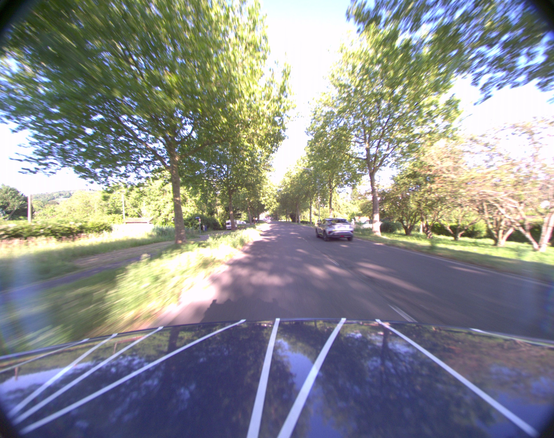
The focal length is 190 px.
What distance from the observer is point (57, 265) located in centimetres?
1123

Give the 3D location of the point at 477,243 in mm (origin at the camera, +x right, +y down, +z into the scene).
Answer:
(17414, 1898, 16957)

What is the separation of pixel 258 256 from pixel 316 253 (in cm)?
269

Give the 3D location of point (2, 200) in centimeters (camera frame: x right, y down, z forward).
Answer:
(-8205, -618, 5798)

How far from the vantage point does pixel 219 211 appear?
51.6 metres

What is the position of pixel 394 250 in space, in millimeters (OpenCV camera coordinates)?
(5526, 1370, 9209)

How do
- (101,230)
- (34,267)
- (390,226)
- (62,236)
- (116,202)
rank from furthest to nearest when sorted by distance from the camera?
(116,202), (390,226), (101,230), (62,236), (34,267)

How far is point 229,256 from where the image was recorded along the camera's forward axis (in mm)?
8176

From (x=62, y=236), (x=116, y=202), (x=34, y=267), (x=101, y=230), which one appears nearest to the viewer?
(x=34, y=267)

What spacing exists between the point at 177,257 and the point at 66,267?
7995 millimetres

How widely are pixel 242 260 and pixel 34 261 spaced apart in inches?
505

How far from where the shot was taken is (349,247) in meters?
10.3

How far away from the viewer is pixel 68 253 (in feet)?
46.3

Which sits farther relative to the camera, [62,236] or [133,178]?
[62,236]

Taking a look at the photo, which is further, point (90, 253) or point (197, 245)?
point (90, 253)

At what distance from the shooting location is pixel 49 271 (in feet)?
33.4

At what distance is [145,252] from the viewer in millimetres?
17013

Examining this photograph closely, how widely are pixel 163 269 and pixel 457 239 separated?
25.6m

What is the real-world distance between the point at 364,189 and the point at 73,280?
28732mm

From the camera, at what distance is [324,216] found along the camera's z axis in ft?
254

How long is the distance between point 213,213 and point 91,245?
120 ft

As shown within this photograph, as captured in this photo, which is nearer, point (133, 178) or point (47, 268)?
point (47, 268)

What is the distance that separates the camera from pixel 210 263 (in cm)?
697
